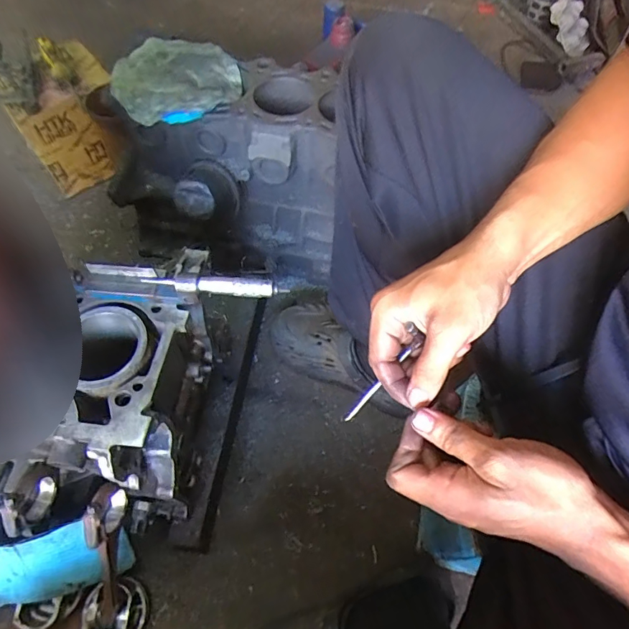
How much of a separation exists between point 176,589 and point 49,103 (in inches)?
32.02

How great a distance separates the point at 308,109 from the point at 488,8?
0.939 meters

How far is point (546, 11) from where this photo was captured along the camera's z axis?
115.8 cm

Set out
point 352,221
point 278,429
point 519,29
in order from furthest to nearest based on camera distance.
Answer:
point 519,29 → point 278,429 → point 352,221

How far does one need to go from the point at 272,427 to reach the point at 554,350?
0.432m

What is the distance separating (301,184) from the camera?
2.209ft

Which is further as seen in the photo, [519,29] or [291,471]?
[519,29]

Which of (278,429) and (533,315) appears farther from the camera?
(278,429)

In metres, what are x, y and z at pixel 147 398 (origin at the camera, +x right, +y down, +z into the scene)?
(-0.150, 0.075, 0.405)

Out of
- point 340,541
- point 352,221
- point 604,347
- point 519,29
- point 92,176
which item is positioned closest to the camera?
point 604,347

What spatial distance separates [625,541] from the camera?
0.240 metres

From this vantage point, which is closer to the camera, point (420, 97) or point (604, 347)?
point (604, 347)

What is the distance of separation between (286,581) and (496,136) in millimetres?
555

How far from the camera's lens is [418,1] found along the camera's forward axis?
4.037ft

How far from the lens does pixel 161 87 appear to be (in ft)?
2.051

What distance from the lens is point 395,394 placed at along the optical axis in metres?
0.327

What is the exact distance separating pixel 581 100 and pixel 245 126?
16.54 inches

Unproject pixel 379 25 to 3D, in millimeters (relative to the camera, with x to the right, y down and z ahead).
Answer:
(54, -240, 375)

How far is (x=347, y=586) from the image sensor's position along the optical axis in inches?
22.21

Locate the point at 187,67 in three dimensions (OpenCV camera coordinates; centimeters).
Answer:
(-18.6, -36.1, 66.0)

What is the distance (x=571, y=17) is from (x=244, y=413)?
1.202m

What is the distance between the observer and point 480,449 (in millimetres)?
271

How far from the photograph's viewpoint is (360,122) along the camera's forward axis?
396 mm
